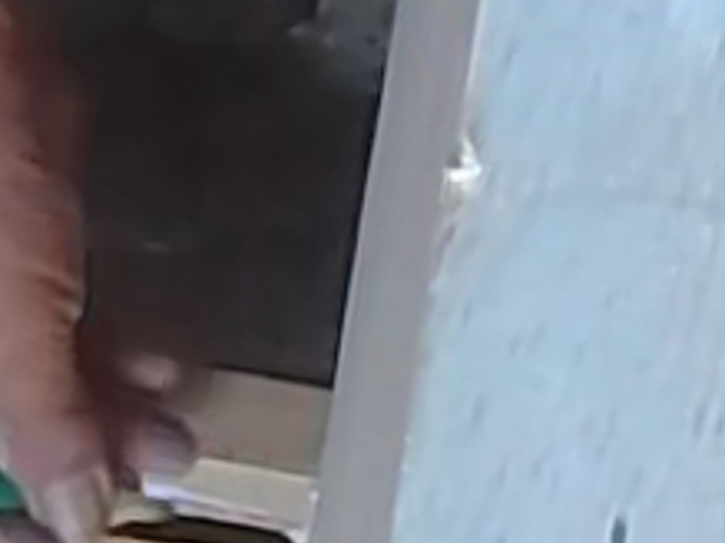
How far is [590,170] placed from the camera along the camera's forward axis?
104 millimetres

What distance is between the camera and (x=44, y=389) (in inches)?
17.32

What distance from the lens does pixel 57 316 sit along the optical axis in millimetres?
433

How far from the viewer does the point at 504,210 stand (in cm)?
10.2

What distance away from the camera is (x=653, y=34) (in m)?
0.107

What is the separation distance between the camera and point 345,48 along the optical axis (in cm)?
68.9

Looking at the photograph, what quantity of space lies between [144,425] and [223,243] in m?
0.184

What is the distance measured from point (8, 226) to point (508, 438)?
337 millimetres

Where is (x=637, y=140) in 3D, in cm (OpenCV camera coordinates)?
(1.4, -0.7, 10.4)

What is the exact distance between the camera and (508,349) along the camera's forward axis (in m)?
0.100

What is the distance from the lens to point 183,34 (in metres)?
0.684

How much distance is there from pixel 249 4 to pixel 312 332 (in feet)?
0.407

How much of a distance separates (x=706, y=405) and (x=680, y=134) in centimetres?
1.5

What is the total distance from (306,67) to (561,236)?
589mm

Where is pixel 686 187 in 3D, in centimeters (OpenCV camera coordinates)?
(1.7, -0.4, 10.4)

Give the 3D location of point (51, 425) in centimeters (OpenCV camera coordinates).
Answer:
(-7.3, 3.6, 44.7)

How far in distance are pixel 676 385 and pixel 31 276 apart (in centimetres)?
34.0

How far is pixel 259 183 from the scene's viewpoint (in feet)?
2.194
